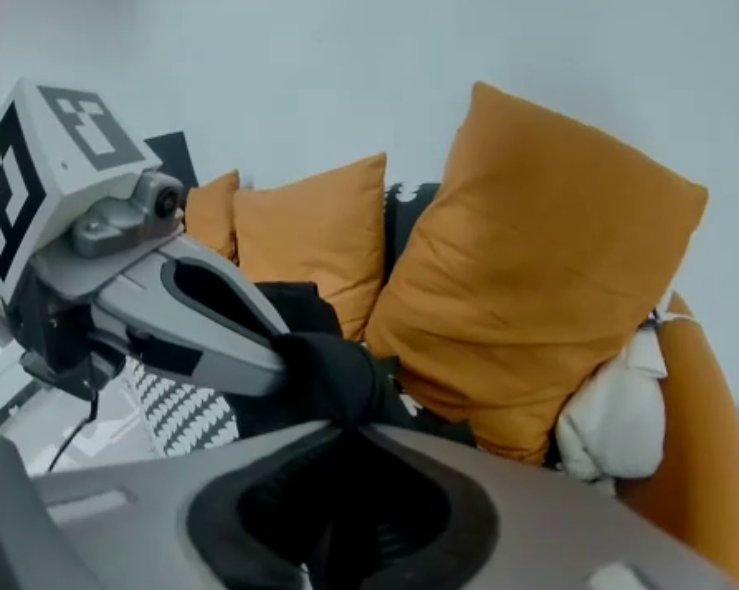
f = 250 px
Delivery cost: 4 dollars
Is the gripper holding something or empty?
holding something
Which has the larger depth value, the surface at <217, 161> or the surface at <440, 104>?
surface at <217, 161>
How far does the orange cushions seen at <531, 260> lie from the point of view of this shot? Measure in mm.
293
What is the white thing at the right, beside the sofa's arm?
a bundled white cloth
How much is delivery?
Delivery costs 4 dollars.
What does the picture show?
Robot grippers are holding dark fabric in front of a sofa with orange cushions against a pale wall.
